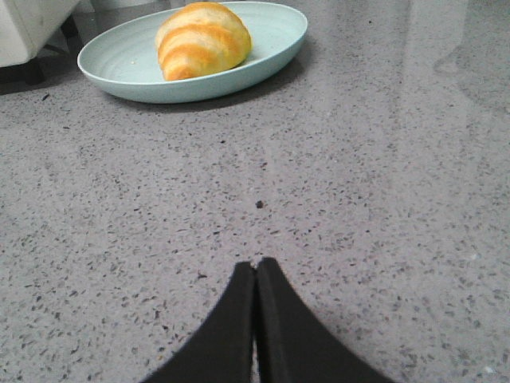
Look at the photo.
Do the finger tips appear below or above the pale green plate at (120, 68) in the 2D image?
Below.

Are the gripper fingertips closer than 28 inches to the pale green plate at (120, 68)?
Yes.

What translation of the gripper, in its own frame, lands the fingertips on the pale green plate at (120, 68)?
Left by 5.0 inches; up by 1.7 inches; forward by 11.5 inches.

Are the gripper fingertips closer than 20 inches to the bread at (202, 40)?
Yes.

